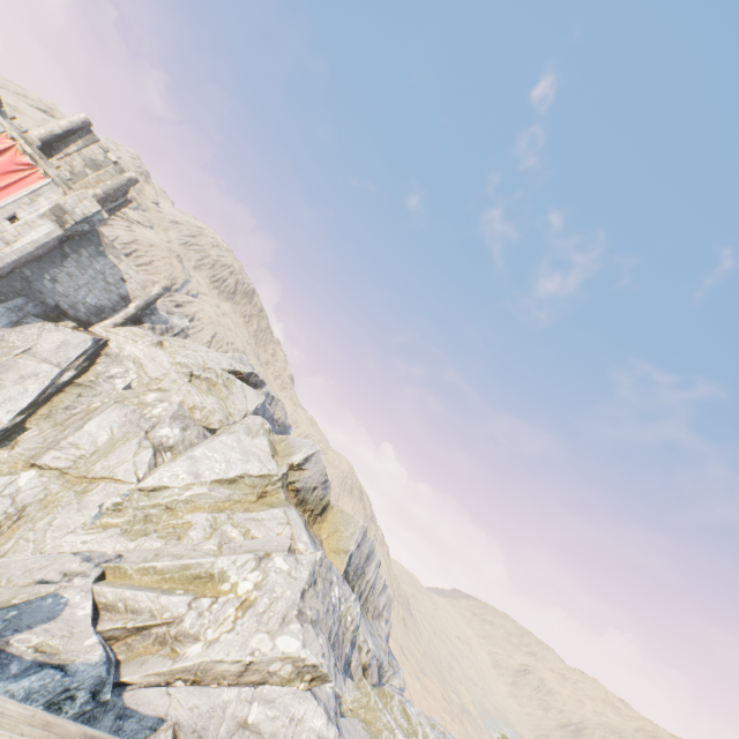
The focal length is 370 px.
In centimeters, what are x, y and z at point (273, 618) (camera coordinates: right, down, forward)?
(-332, 857, 1273)

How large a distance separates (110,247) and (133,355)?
350 inches

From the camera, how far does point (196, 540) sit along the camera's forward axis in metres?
18.2

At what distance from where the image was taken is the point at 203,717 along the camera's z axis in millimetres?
9828

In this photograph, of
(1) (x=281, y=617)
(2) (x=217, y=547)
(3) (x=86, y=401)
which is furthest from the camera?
(3) (x=86, y=401)

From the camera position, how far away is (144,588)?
12820mm

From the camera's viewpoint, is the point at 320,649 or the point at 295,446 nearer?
the point at 320,649

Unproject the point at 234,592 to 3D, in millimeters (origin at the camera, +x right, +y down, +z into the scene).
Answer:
(-4923, 8177, 13523)

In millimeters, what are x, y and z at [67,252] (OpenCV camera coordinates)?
(-22575, -8762, 27625)

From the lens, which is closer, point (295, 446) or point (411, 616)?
point (295, 446)

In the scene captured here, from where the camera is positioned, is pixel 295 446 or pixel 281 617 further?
pixel 295 446

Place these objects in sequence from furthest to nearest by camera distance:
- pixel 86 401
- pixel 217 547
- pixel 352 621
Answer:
1. pixel 86 401
2. pixel 352 621
3. pixel 217 547

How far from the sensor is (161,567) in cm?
1373

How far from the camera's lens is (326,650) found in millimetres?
13172

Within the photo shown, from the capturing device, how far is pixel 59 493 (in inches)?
731

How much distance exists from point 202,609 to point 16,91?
3955 inches

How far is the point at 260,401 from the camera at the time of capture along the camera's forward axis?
3297cm

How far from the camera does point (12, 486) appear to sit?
18.2m

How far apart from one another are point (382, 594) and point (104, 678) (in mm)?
24615

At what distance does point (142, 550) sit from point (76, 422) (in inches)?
445

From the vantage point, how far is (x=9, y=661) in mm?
9023

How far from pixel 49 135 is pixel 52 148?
2.85 ft

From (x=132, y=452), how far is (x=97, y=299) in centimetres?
1502
